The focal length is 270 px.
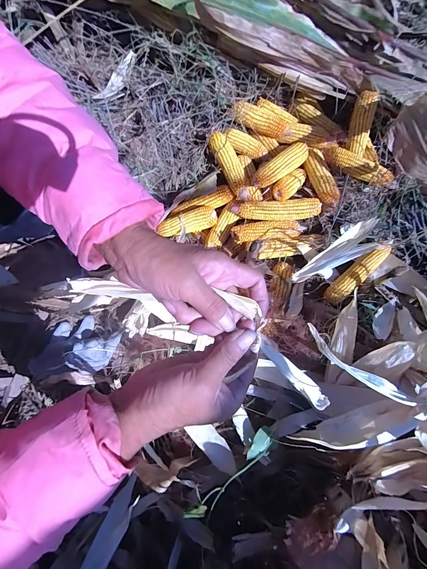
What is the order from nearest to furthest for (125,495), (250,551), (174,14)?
(250,551), (125,495), (174,14)

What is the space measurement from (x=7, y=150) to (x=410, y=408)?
64.6cm

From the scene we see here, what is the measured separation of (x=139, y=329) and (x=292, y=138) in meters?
0.616

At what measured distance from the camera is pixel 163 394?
198mm

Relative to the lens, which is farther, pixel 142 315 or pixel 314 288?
pixel 314 288

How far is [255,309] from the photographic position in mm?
229

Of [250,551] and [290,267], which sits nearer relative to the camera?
[250,551]

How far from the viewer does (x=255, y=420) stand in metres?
0.584

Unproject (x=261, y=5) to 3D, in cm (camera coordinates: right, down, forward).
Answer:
(11.3, -66.2, 62.3)

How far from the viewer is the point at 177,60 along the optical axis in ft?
2.191

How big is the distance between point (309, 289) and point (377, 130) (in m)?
0.471

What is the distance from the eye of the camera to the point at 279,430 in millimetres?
566

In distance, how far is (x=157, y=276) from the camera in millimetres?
199

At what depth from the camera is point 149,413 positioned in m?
0.200

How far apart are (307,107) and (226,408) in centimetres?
83.8

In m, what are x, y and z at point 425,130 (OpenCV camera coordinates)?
(0.388, -0.283, 0.479)

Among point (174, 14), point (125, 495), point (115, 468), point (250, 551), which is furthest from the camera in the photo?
point (174, 14)

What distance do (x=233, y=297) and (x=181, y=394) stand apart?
0.083m

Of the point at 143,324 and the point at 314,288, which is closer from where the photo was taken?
the point at 143,324

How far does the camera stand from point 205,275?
8.51 inches

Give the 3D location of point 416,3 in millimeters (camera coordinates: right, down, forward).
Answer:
(646, -896, 821)

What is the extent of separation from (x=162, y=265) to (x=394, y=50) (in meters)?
0.914

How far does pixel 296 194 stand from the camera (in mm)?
704
